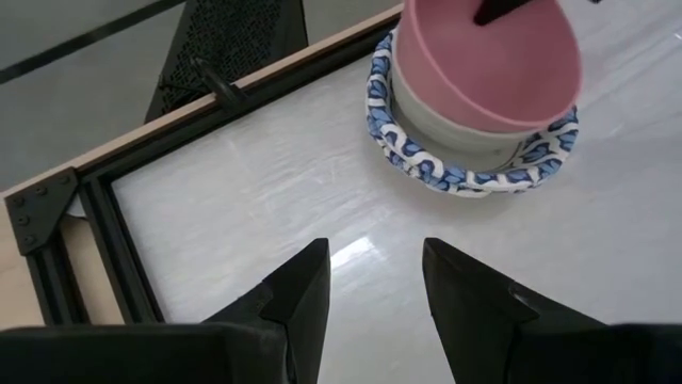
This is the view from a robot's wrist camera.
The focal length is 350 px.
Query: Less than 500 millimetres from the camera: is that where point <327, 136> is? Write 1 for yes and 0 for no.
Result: 1
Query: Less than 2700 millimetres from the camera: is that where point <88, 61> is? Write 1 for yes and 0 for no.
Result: 1
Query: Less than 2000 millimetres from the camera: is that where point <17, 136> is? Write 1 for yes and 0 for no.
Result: 1
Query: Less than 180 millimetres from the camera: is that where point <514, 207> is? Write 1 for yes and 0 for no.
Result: 0
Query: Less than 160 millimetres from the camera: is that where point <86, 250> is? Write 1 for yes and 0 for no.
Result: 0
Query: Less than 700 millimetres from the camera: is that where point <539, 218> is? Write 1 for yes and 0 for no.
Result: 1
